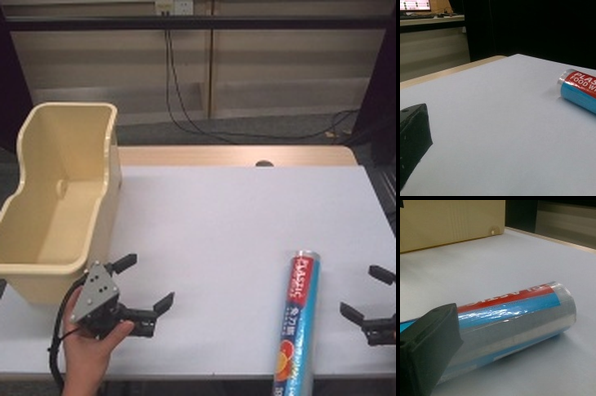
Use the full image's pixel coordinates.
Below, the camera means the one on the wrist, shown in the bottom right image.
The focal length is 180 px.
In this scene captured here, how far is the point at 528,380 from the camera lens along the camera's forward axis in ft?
0.53

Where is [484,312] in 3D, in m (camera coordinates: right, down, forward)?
(-0.011, 0.012, 0.157)

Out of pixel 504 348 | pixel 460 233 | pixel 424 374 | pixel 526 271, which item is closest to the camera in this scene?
pixel 424 374

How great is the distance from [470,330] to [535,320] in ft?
0.19

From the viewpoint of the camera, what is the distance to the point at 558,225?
1.47 meters

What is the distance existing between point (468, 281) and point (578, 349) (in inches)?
8.60

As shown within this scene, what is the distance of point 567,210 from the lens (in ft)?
4.48

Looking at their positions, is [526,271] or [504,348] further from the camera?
[526,271]

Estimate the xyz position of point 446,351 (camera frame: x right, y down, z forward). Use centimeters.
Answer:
(-2.2, 2.4, 8.3)

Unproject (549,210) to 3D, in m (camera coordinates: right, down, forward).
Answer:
(0.440, -0.754, 1.481)

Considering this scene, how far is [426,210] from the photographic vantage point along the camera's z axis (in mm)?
441

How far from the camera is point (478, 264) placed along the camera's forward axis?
38.8 cm

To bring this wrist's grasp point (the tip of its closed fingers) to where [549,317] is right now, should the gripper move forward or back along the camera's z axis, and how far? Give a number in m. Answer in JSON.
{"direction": "forward", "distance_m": 0.057}

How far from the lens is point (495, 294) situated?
287 millimetres

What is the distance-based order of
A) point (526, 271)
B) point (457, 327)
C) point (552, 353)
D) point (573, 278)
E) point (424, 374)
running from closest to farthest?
point (424, 374)
point (457, 327)
point (552, 353)
point (573, 278)
point (526, 271)

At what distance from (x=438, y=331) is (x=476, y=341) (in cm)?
7.5

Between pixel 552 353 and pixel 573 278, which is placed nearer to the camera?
pixel 552 353

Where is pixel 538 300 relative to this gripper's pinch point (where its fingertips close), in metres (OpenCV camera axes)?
(0.012, -0.004, 0.058)

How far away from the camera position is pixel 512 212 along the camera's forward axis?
1242 mm

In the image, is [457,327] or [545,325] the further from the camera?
[545,325]

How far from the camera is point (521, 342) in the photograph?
0.16 meters

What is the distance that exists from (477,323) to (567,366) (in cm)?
9.9

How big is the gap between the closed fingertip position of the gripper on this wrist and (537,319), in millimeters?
56

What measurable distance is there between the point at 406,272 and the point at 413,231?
0.421 feet

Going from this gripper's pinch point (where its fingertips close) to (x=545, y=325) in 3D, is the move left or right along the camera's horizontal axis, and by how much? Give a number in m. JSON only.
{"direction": "right", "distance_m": 0.019}

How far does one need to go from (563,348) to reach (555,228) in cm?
154.4

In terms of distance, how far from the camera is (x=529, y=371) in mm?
168
